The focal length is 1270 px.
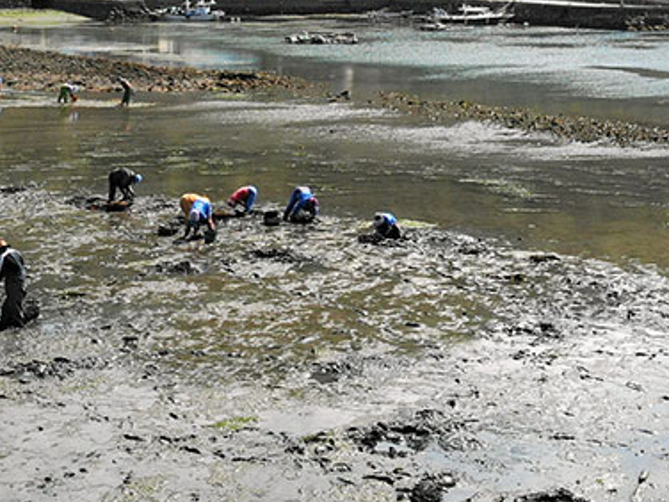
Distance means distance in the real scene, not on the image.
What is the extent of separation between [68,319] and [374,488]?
578cm

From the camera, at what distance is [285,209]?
20.6m

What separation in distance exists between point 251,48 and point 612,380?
5349 centimetres

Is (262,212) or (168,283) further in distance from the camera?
(262,212)

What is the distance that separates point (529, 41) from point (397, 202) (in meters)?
50.9

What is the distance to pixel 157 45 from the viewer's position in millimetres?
66391

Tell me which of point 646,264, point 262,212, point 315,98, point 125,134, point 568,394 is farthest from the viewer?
point 315,98

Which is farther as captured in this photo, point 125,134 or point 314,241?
point 125,134

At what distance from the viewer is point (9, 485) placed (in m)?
10.1

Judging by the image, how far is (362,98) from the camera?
3997cm

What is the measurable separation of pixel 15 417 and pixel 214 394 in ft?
6.08

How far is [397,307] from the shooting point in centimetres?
1522

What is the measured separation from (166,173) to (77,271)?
8468mm

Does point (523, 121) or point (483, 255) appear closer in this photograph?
point (483, 255)

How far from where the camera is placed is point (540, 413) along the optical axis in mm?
11660

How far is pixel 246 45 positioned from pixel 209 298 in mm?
52910

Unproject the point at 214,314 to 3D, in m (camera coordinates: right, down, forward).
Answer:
(-1.40, 0.73, 14.88)

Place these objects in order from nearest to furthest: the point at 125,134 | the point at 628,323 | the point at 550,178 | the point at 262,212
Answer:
the point at 628,323, the point at 262,212, the point at 550,178, the point at 125,134

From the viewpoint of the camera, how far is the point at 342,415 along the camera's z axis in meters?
11.7

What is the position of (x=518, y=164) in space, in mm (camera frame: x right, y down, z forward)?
(3889, -1822, 26560)

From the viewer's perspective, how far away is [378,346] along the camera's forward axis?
1368 cm

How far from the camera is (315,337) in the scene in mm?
14013

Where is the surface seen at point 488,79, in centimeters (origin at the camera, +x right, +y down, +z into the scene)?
(584, -651, 4761)
